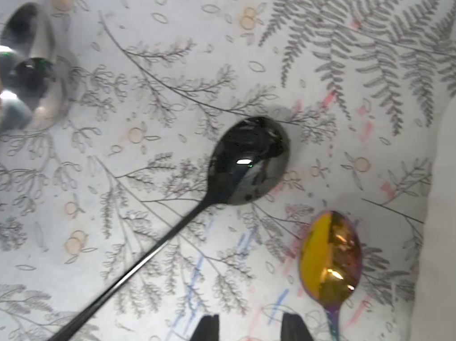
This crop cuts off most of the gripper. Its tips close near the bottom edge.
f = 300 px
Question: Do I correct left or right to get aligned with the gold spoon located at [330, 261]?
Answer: right

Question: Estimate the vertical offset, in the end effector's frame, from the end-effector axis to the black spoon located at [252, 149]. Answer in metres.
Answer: up: 0.022 m

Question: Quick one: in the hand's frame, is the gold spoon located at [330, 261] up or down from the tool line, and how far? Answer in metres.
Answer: down: 0.023 m

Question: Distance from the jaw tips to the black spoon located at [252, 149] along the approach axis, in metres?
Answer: ~0.080 m

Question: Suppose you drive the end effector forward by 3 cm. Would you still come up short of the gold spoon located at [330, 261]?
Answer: yes

